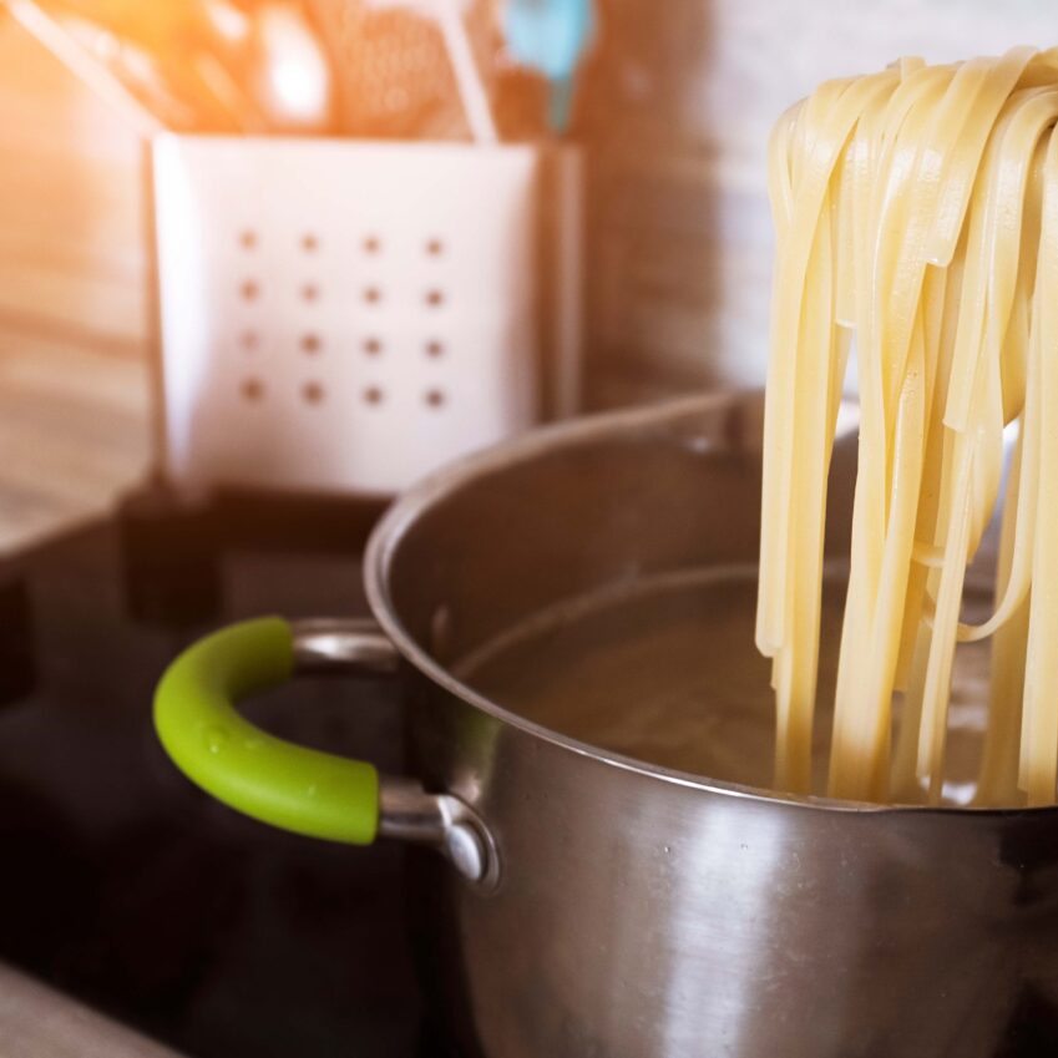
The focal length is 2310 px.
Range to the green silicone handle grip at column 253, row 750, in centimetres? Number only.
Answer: 49.0
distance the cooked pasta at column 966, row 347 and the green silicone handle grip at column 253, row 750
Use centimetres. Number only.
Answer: 17.4
